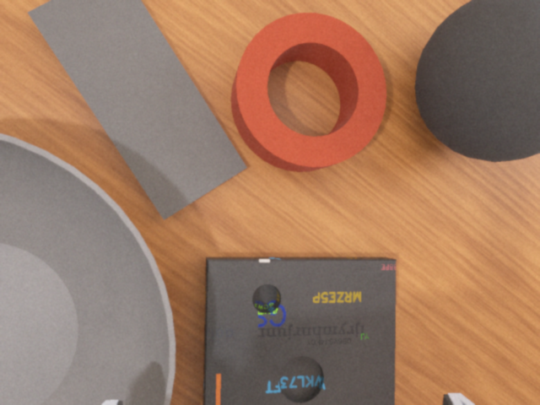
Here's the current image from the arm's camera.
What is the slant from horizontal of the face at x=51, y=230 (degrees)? 32
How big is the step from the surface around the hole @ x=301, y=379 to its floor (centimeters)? 0.3
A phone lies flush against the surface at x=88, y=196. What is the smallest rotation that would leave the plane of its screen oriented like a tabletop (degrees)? 59
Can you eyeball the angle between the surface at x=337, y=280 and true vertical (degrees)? 90
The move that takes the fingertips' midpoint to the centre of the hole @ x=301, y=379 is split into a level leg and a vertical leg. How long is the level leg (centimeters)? 1.8
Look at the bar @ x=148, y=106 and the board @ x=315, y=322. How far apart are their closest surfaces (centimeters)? 1.9
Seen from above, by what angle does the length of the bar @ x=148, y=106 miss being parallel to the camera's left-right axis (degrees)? 57
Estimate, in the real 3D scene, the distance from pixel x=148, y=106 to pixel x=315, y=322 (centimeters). 9.6
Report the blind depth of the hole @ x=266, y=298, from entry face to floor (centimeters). 0.7
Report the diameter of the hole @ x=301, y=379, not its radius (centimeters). 1.6
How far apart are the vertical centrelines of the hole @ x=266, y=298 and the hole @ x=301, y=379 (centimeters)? 3.1
